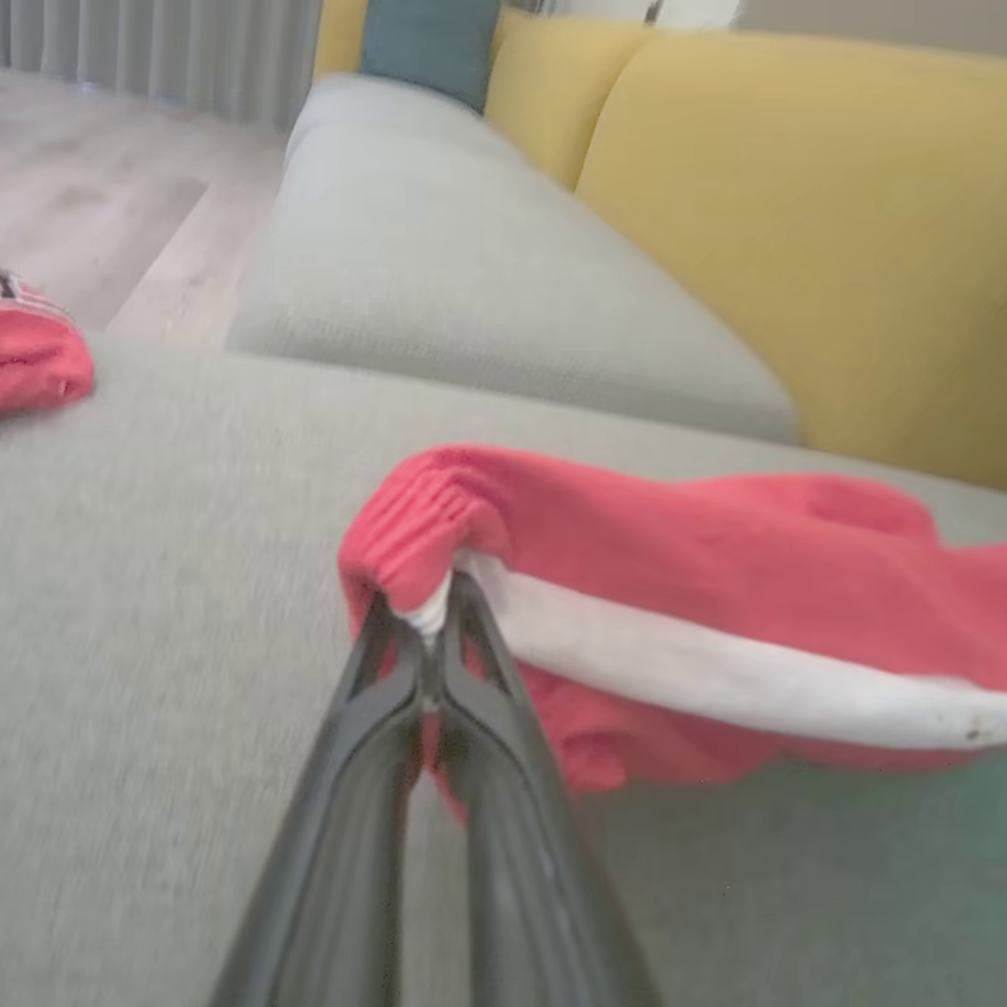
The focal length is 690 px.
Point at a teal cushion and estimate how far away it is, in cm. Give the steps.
Pixel: (430, 37)
Edges: (364, 35), (488, 55)
Size in the image = √((488 − 364)² + (55 − 35)²) = 126 px
Actual size ≈ 43.5 cm
Depth = focal length × actual size ÷ size in the image = 690 × 43.5 ÷ 126 = 238.2 cm
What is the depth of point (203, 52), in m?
3.040
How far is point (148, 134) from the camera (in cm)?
249.8
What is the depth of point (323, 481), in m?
0.293
